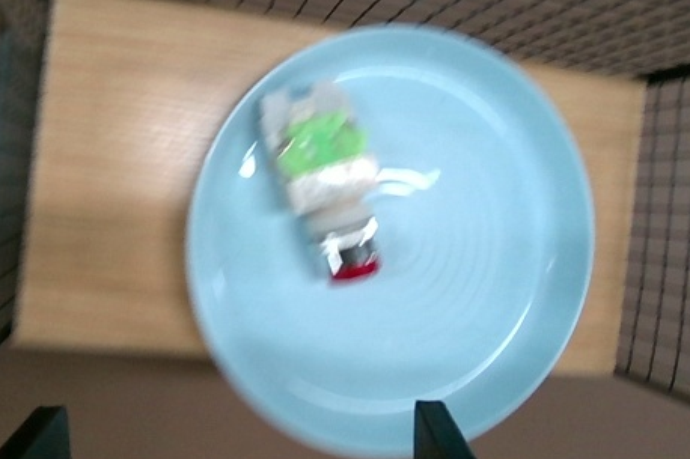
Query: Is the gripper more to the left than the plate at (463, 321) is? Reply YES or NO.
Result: YES
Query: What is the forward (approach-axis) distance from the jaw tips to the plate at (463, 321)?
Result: 11.9 centimeters
